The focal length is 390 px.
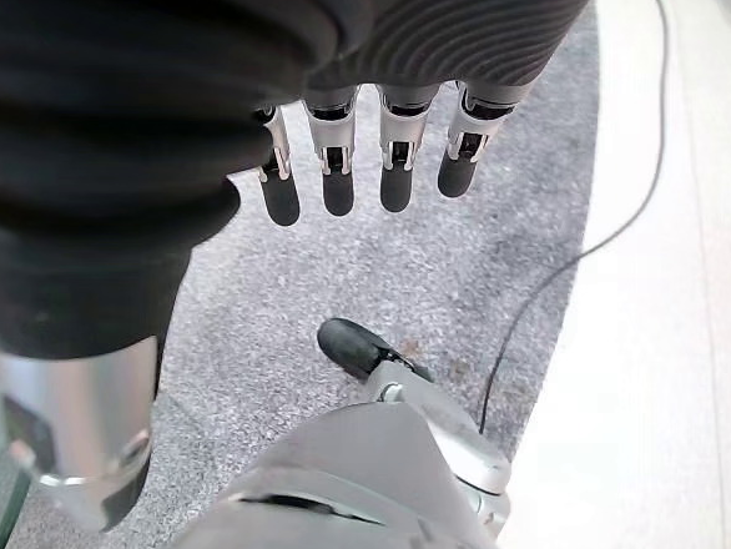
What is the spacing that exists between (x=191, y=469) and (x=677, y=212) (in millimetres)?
909

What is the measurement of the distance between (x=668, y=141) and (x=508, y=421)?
594 mm

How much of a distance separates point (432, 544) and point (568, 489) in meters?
0.59

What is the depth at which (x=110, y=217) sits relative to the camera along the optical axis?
53mm

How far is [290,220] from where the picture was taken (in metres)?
0.18

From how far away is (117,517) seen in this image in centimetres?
11.7

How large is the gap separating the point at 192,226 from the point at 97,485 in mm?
92

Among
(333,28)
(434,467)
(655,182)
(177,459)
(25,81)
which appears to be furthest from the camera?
(655,182)

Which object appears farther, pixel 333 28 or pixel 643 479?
pixel 643 479

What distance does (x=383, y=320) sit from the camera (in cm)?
64.1

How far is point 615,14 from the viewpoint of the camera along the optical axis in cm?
83.0

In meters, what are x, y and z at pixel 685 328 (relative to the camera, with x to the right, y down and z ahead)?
(0.521, 0.090, 0.648)

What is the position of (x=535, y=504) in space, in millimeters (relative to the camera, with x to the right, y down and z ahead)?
(257, 348, 583)

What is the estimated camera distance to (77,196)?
0.156 feet

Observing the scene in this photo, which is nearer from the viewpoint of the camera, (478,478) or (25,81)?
(25,81)

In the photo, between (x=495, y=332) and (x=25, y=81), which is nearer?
(x=25, y=81)

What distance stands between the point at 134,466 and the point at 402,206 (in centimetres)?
15.2

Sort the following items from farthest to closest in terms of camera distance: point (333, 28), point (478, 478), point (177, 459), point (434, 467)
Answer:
1. point (177, 459)
2. point (478, 478)
3. point (434, 467)
4. point (333, 28)

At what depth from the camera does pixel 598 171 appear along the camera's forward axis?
0.72 metres

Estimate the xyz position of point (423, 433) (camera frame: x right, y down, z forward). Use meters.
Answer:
(0.037, 0.101, 0.244)

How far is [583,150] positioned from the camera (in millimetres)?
730

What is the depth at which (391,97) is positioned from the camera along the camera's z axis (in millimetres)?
137

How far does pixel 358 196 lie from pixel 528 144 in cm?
32.2
